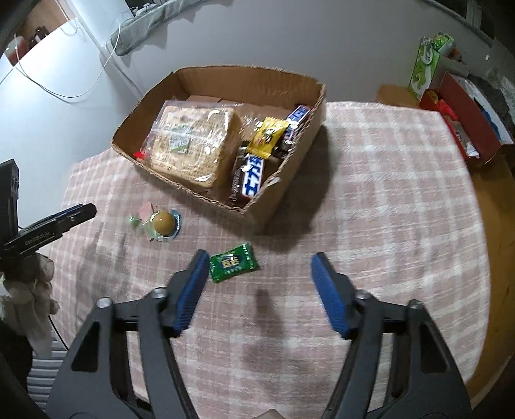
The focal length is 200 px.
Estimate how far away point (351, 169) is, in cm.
19.4
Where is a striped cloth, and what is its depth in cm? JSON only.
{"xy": [379, 195], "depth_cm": 17.6}
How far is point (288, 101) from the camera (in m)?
0.223
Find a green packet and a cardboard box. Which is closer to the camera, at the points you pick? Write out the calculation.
Green packet: at (238, 261), depth ≈ 17.7 cm
Cardboard box: at (276, 91), depth ≈ 22.0 cm
Compare the depths: 17.7 < 22.0
Closer to the camera: green packet
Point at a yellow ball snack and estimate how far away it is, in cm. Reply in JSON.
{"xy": [272, 128], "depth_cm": 18.8}
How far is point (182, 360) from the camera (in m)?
0.147
